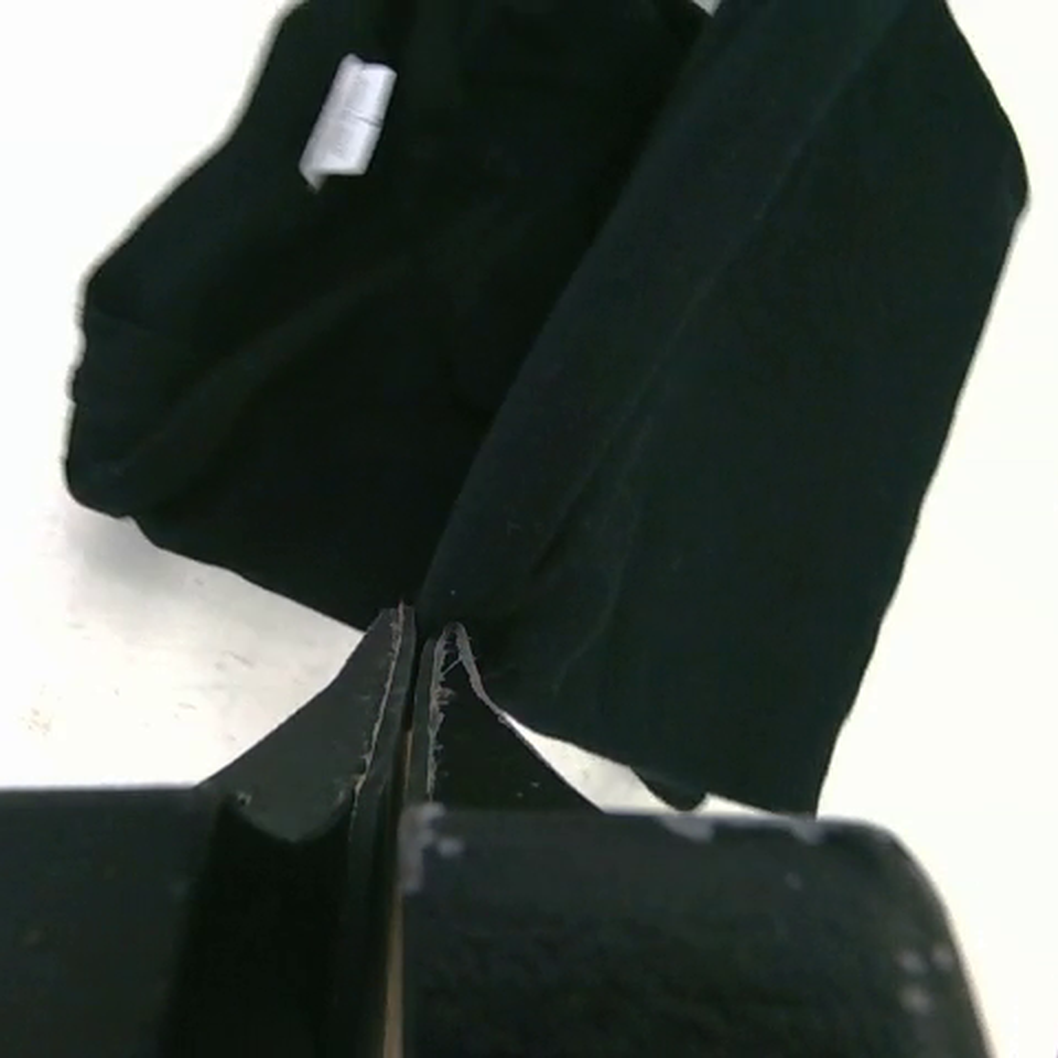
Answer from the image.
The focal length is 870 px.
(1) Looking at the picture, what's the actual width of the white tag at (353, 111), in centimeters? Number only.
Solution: 1.6
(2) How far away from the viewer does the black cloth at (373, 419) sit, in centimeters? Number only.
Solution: 25.3
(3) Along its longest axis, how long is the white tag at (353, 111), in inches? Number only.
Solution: 1.3
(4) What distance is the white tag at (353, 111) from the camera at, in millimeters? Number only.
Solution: 242
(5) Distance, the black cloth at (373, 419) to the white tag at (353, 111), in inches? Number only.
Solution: 3.4
